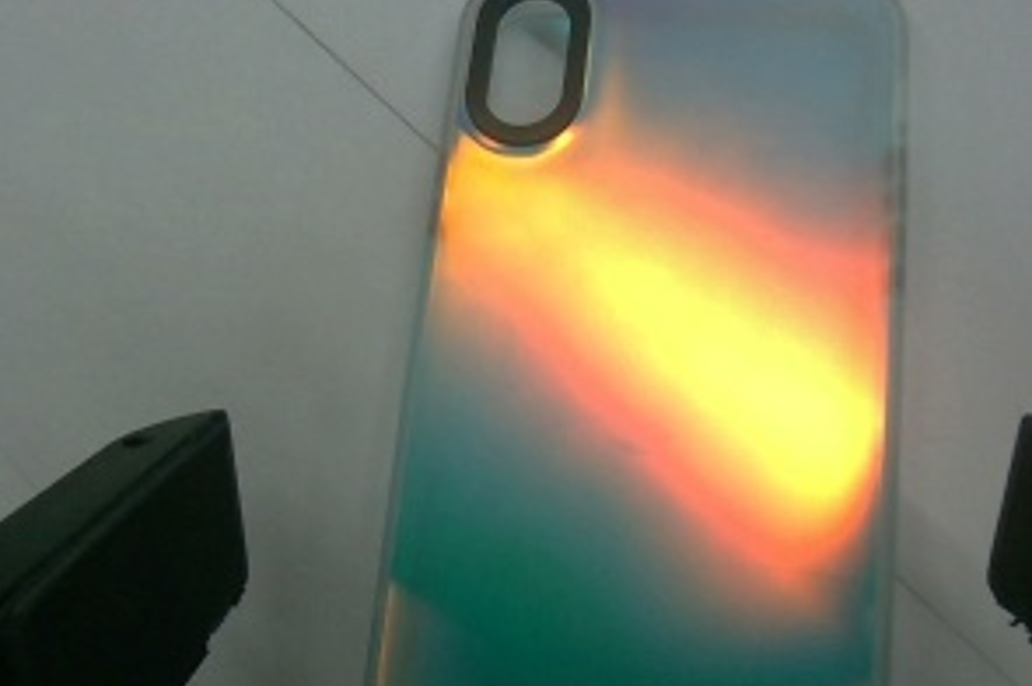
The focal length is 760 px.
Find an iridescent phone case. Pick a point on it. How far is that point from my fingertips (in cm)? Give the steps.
Where the fingertips would meet: at (604, 442), depth ≈ 11.2 cm
Iridescent phone case: at (662, 435), depth ≈ 12.2 cm
Ahead = object depth − fingertip depth = 12.2 − 11.2 = 1.0 cm
Right of the fingertips ≈ 1.0 cm
Down from the fingertips ≈ -0.1 cm
Distance = √(ahead² + right² + down²) = √(1.0² + 1.0² + (-0.1)²) = 1.4 cm
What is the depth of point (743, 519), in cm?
11.9
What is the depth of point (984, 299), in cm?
12.3
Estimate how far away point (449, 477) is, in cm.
12.5
